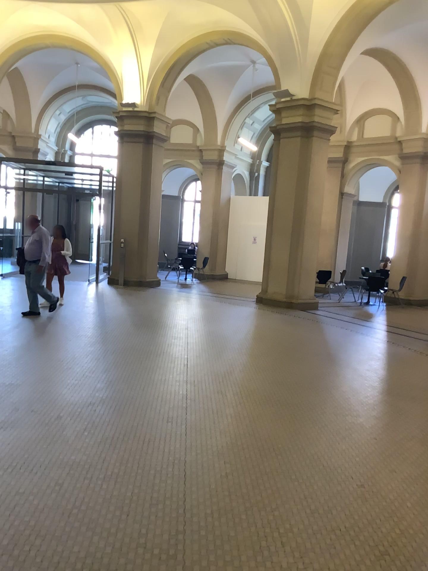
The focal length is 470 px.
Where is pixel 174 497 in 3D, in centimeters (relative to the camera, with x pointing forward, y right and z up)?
(284, -24, -130)

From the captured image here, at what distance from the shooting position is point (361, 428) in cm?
408

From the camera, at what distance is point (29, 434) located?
353 centimetres

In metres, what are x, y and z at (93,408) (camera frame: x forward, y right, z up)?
(4.13, -1.04, -1.12)

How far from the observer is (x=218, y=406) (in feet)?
14.3

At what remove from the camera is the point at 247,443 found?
11.9 ft

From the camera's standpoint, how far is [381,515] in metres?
2.81

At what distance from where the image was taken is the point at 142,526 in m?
2.54

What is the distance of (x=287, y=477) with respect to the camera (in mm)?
3154

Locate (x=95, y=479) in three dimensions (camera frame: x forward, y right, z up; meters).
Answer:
(2.97, -0.74, -1.26)

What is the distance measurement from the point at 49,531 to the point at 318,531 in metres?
1.44

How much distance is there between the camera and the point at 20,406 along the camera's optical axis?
4.05 meters

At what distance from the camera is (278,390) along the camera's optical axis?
16.0ft

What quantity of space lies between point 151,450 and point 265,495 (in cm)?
91
